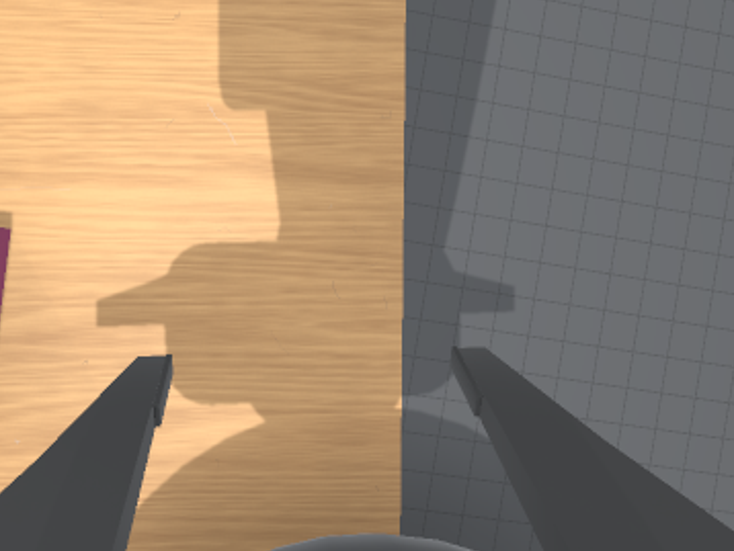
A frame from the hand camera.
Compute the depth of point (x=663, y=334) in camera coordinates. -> 9.3 in
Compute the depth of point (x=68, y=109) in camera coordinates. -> 7.3 in
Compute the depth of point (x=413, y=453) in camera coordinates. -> 8.8 in
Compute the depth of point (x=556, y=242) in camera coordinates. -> 8.8 in
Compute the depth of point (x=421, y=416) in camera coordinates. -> 8.7 in
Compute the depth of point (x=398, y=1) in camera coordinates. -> 8.0 in
